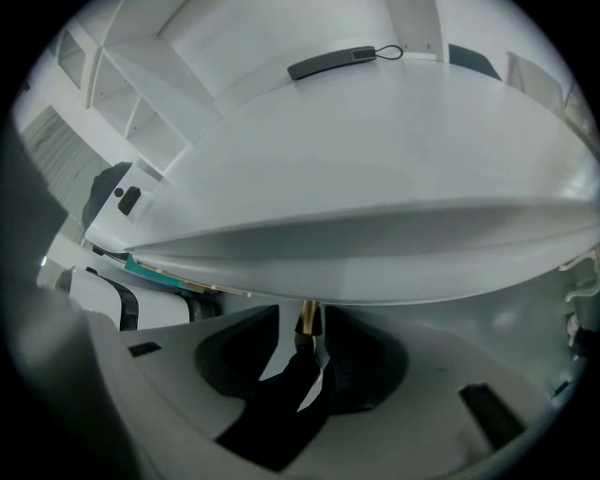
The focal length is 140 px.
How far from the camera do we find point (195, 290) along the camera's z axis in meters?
0.752

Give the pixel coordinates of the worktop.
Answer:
[376,141]

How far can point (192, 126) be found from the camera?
1.087 feet

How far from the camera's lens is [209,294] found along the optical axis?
893mm

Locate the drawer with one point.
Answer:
(412, 280)

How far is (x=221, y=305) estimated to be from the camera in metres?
0.853

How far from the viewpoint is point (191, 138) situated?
33.8cm

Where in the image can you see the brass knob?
(309, 315)
